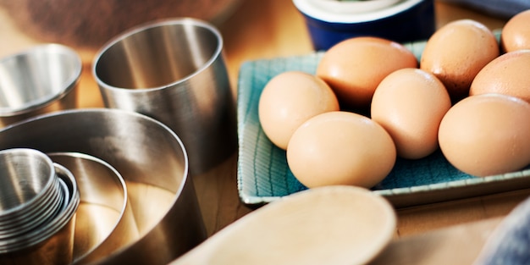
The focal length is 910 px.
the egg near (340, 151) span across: 36 mm
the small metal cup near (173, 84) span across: 64 mm
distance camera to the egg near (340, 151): 448 mm
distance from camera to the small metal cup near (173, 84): 498 mm
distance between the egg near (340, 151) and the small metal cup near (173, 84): 107 mm
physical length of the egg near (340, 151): 54 mm
